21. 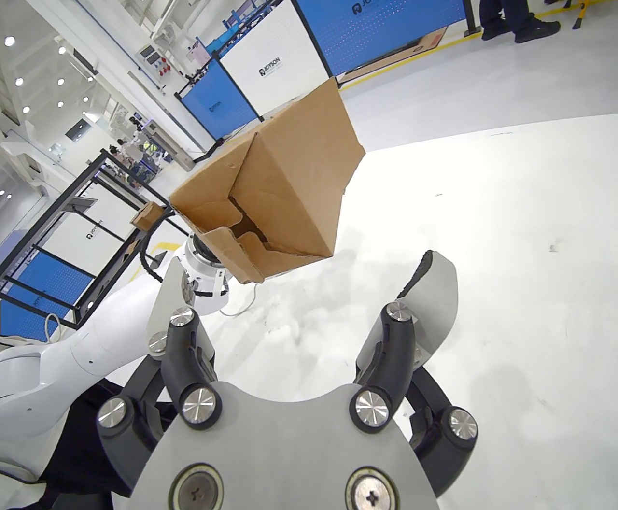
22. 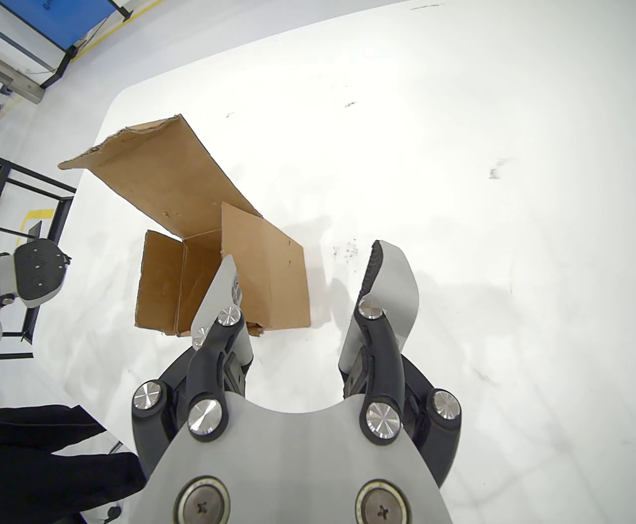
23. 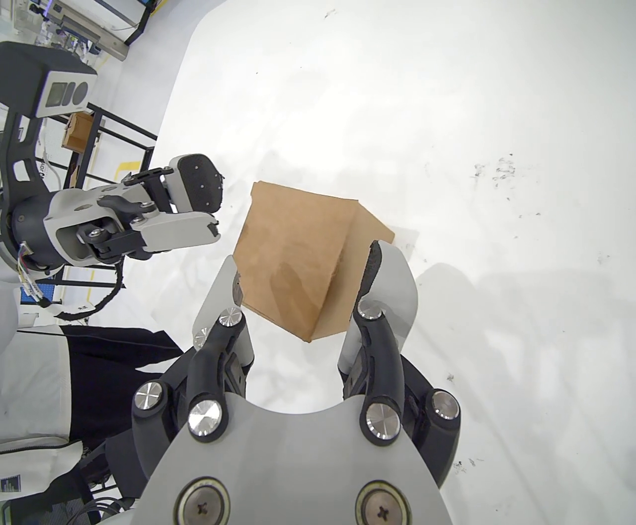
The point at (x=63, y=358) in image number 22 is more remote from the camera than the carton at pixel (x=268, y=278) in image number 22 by 0.20 m.
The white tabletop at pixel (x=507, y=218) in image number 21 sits 0.27 m from the camera.
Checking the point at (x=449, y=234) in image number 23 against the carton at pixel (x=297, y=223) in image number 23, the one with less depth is the carton at pixel (x=297, y=223) in image number 23.
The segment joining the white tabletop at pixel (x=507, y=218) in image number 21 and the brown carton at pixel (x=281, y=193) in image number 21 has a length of 0.31 m.
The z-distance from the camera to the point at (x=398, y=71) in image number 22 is 0.24 m.
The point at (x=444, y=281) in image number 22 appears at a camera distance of 0.19 m.
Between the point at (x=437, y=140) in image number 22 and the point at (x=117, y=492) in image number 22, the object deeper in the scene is the point at (x=117, y=492) in image number 22.
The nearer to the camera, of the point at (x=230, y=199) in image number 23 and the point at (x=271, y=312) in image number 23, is the point at (x=271, y=312) in image number 23.
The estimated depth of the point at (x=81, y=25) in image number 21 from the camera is 2.20 m.
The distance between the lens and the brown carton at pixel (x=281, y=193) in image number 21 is 0.13 m.
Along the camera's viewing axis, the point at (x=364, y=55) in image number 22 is 0.26 m out.
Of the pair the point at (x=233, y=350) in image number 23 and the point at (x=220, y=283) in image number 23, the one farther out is the point at (x=220, y=283) in image number 23.
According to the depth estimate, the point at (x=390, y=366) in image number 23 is 0.06 m from the camera.
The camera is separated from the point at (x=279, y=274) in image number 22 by 0.19 m.
